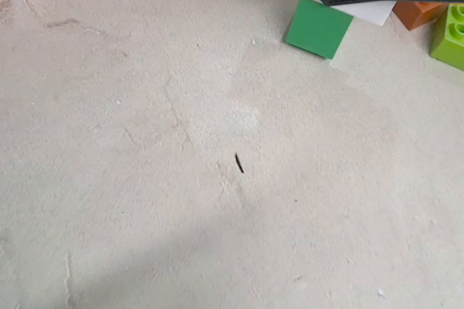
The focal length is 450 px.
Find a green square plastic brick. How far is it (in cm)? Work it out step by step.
Position in the image: (318, 30)
Edges: (292, 19), (342, 39)
Size in pixels = √((342 - 292)² + (39 - 19)²) = 54 px
Actual size ≈ 3.2 cm
Distance from the camera = focal length × actual size / size in pixels = 450 × 3.2 / 54 = 26.7 cm
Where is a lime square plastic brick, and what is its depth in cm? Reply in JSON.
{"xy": [461, 38], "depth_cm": 29.0}
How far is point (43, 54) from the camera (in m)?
0.250
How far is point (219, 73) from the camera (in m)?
0.264
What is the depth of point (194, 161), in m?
0.237
